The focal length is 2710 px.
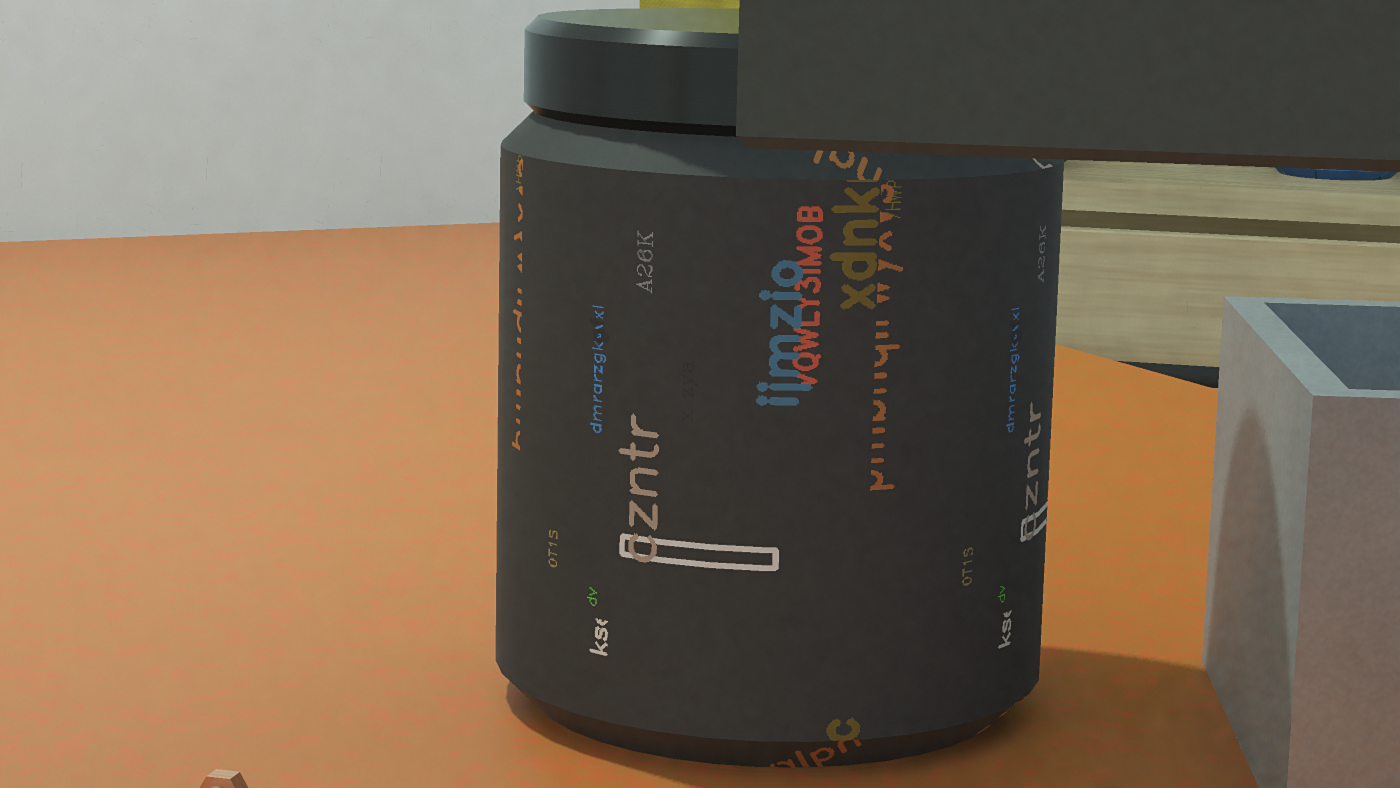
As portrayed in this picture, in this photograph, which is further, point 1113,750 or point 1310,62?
point 1113,750

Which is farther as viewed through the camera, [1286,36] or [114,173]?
[114,173]

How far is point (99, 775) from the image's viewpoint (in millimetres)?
397

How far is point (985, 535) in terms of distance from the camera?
1.340ft

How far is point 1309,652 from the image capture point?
1.233ft

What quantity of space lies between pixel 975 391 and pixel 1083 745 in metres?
0.062

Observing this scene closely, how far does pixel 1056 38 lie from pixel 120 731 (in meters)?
0.253

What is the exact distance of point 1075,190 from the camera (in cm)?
151.2

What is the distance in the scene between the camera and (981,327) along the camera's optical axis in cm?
40.0

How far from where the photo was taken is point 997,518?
0.410 metres

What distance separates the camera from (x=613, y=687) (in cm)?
40.7

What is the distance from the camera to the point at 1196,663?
0.468 metres

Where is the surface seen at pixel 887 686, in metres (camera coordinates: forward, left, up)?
(0.403, -0.028, -0.043)

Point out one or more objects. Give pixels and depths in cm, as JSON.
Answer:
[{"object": "jar", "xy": [762, 415], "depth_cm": 39.2}]

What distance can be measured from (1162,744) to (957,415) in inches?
2.60

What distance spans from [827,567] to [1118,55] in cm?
19.7

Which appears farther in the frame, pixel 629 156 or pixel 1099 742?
pixel 1099 742

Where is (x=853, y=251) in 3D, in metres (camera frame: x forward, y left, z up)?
(0.388, -0.022, 0.020)
